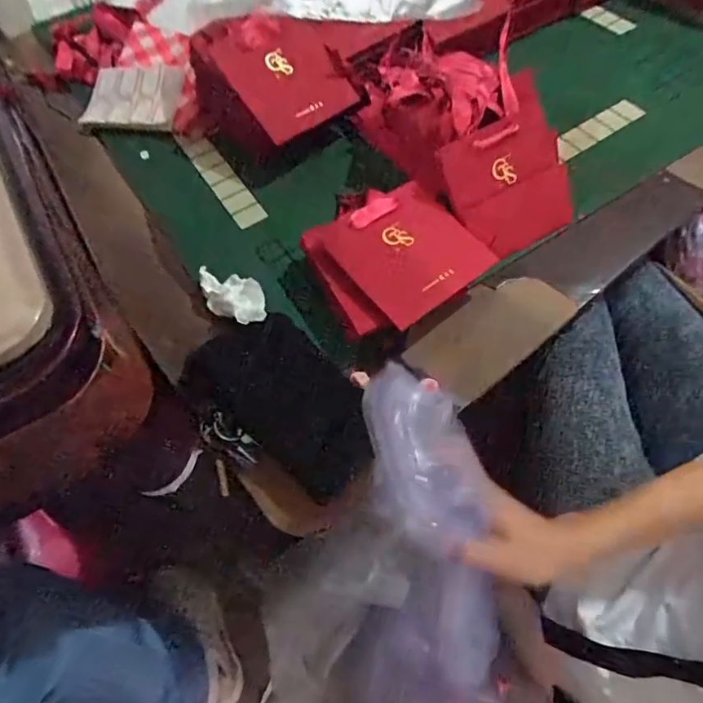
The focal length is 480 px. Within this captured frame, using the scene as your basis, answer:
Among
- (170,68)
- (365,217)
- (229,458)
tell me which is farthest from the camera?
(170,68)

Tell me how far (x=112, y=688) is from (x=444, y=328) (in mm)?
603

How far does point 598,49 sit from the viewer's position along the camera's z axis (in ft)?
2.382

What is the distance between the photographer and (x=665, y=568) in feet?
1.310

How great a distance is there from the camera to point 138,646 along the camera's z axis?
2.109 ft

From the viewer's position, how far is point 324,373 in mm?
498

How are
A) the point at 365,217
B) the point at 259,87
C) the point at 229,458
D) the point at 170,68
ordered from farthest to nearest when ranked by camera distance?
the point at 170,68, the point at 259,87, the point at 365,217, the point at 229,458

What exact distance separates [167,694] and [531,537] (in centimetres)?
59.4

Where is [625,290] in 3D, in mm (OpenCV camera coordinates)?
(347, -76, 594)

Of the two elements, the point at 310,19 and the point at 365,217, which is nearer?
the point at 365,217

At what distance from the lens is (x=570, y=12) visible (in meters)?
0.781

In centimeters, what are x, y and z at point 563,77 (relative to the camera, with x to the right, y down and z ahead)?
(31.0, -39.7, 69.3)

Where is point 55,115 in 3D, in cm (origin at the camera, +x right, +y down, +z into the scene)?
(-46.1, -36.9, 78.9)

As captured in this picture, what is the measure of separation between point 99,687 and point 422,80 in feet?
2.698

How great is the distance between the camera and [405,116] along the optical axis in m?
0.544

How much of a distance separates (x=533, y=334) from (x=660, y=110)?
408mm

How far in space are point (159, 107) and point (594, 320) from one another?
65.5cm

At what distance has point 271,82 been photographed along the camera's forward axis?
632 mm

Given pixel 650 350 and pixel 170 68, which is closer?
pixel 650 350

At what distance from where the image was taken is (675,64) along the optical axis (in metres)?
0.669

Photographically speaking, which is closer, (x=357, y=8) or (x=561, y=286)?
(x=561, y=286)

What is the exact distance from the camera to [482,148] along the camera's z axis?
1.688ft

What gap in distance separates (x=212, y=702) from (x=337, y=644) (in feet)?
0.759
